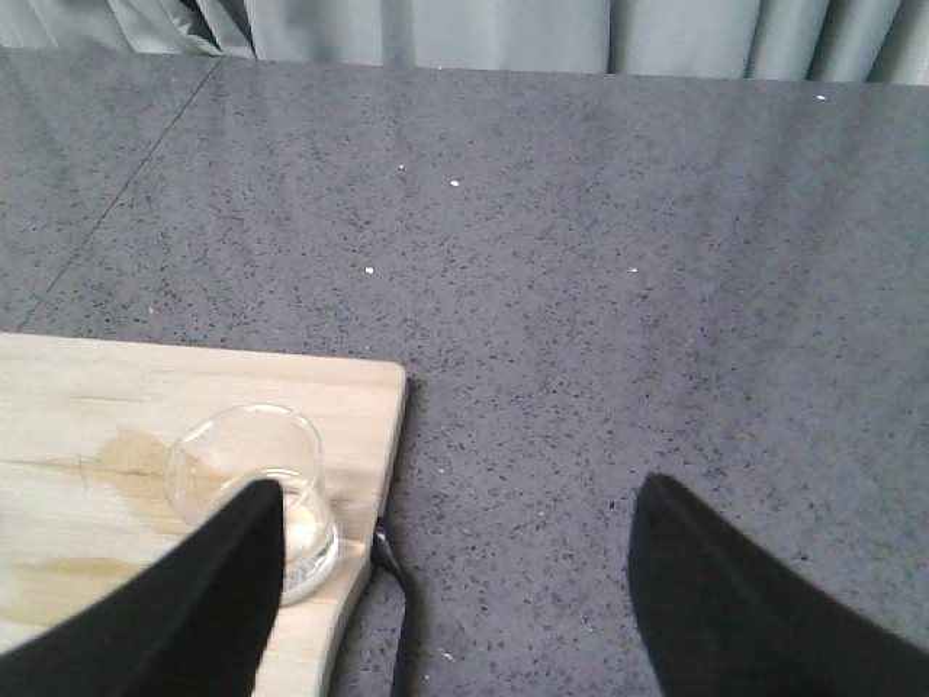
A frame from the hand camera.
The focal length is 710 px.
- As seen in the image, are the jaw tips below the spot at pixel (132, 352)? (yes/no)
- Yes
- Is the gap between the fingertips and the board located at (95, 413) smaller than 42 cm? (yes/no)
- Yes
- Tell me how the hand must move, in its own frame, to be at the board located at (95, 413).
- Left by 16.5 cm, down by 7.5 cm, forward by 19.1 cm
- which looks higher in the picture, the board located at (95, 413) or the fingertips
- The board located at (95, 413)
